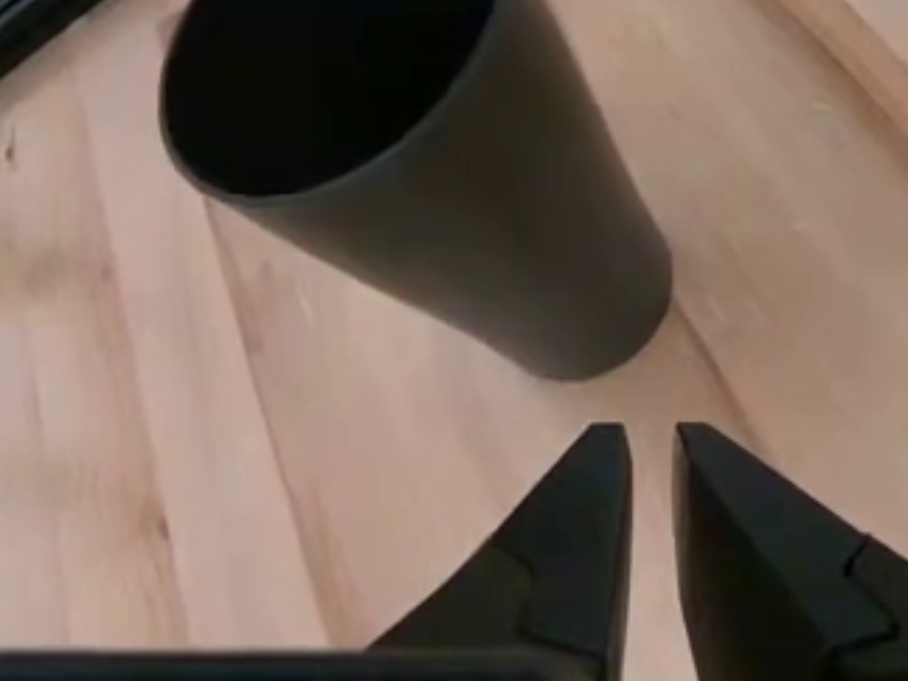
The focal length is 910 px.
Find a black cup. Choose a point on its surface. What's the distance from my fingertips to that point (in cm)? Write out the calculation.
Where the fingertips would meet: at (658, 459), depth ≈ 10.9 cm
Black cup: at (378, 102), depth ≈ 21.7 cm
Forward = object depth − fingertip depth = 21.7 − 10.9 = 10.8 cm
Right of the fingertips ≈ -5.7 cm
Down from the fingertips ≈ -6.7 cm
Distance = √(forward² + right² + down²) = √(10.8² + (-5.7)² + (-6.7)²) = 13.9 cm
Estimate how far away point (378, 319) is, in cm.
30.4
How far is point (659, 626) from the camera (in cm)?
23.3
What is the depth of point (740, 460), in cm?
9.2
